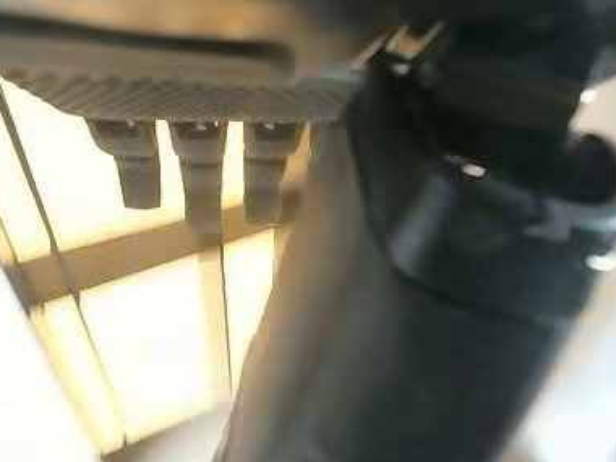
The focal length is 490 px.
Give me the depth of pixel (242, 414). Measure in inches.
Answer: 3.0 in.
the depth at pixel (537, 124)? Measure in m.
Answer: 0.056 m.
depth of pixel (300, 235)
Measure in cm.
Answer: 6.5 cm.
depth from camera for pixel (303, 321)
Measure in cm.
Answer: 6.3 cm.
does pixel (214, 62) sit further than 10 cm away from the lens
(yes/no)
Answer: No.
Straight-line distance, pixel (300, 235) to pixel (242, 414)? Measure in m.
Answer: 0.031 m.
